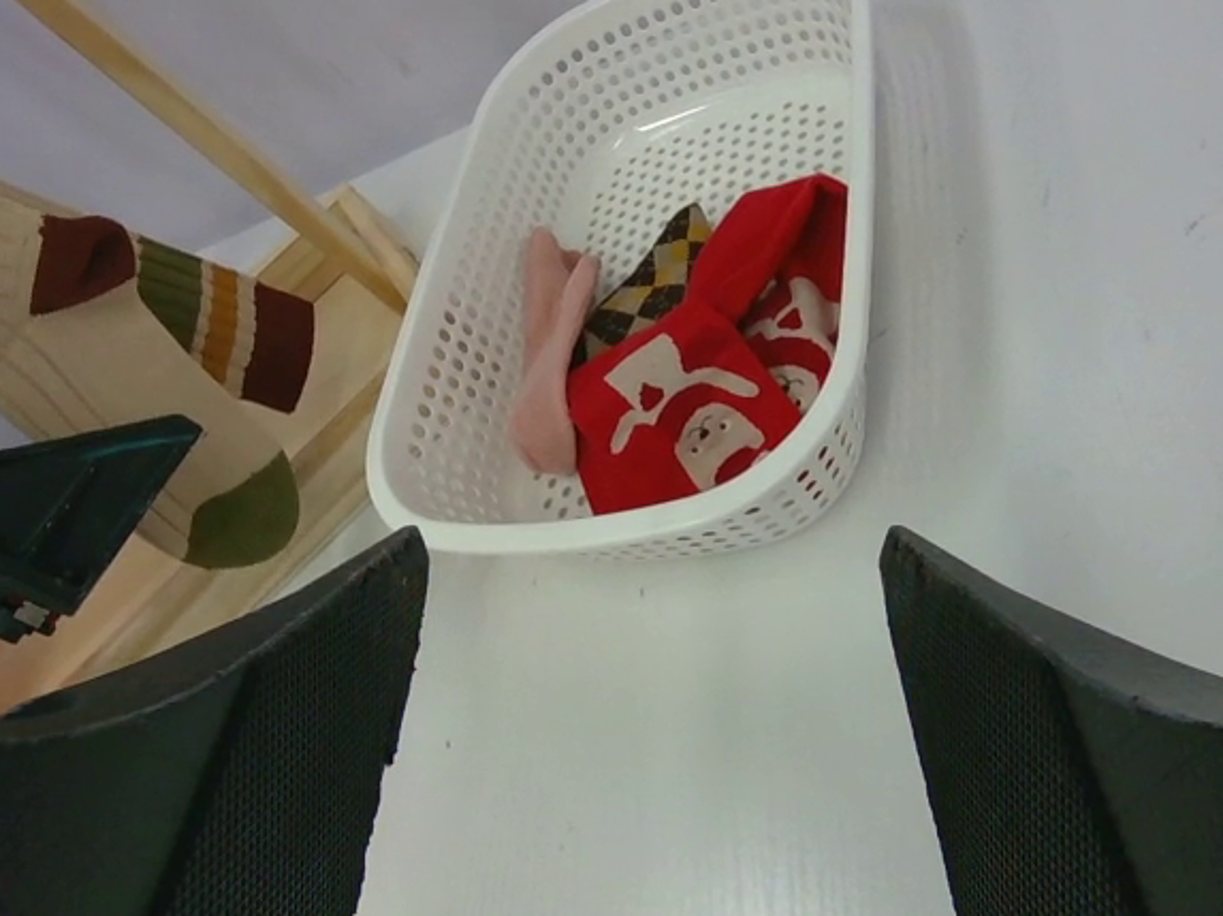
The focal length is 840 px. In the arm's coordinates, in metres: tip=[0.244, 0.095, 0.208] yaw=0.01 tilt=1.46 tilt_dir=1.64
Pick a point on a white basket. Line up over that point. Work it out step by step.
White basket: pixel (713, 80)
Where the gripper would land: (917, 763)
Error right in the image: about -0.050 m
Error up in the image: about 0.406 m
Image right, in the arm's axes = (cos(yaw), sin(yaw)) = (cos(0.01), sin(0.01)) = (1.000, 0.010)
Image up, in the arm's axes = (-sin(yaw), cos(yaw)) = (-0.010, 1.000)
Move = error right * image right + error up * image up = -0.050 * (1.000, 0.010) + 0.406 * (-0.010, 1.000) = (-0.054, 0.406) m
Target = tip + move = (0.244, 0.095) + (-0.054, 0.406) = (0.190, 0.501) m
Length of the move = sqrt((-0.054)^2 + 0.406^2) = 0.410 m
Lined up to begin with (within 0.02 m)? 0.410 >= 0.02, so no
